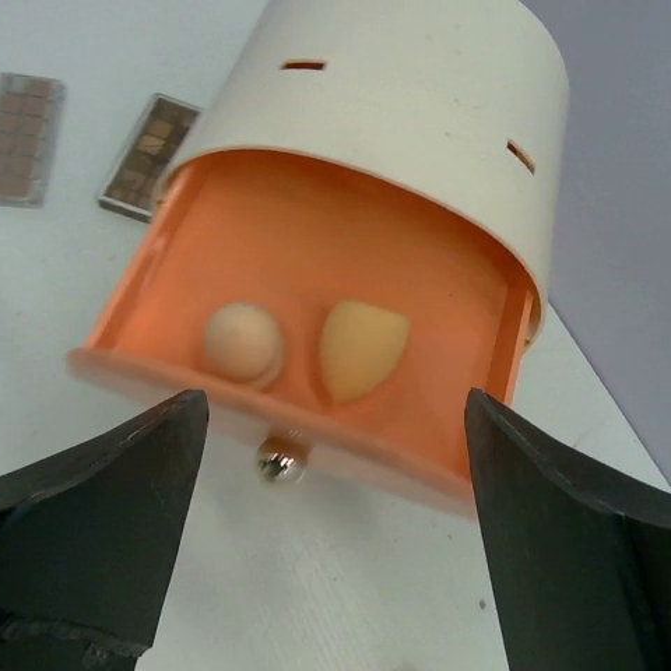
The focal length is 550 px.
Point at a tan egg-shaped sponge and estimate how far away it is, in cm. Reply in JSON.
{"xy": [362, 336], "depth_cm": 26.4}
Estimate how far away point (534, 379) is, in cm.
50.7
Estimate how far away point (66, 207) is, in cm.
45.8
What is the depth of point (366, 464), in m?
0.212
